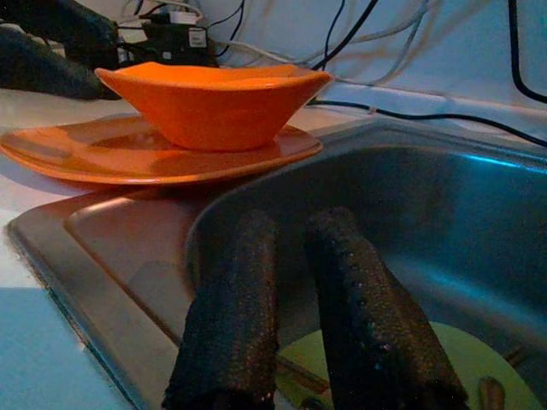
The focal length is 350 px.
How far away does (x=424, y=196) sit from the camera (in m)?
0.38

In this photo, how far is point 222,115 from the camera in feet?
0.71

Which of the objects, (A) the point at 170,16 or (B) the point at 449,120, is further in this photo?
(A) the point at 170,16

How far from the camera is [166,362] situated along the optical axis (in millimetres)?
103

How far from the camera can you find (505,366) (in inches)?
12.07

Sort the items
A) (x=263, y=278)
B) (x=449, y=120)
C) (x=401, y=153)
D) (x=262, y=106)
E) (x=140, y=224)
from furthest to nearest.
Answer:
(x=449, y=120) → (x=401, y=153) → (x=262, y=106) → (x=140, y=224) → (x=263, y=278)

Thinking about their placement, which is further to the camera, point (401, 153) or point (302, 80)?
point (401, 153)

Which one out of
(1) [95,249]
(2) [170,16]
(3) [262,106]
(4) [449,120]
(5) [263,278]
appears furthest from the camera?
(2) [170,16]

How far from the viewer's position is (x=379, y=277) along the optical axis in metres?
0.07

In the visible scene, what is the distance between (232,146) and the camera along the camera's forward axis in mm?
247

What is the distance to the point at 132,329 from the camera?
11.4cm

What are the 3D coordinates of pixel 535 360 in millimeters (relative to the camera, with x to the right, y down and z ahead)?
(243, 148, 313)

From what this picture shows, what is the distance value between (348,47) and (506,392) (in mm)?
462

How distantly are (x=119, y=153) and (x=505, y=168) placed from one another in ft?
1.19

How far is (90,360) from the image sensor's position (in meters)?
0.11

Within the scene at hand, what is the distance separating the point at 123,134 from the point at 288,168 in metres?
0.15

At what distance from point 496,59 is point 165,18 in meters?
0.58

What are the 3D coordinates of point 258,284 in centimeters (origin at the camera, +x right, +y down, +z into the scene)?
(-0.3, 1.6, 6.7)

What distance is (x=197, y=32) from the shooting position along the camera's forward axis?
66.7 cm

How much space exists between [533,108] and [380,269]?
17.24 inches

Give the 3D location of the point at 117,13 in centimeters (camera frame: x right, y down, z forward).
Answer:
(-33.5, -40.6, 73.5)

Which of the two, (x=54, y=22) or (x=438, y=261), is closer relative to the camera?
(x=54, y=22)

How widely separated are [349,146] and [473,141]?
0.465ft
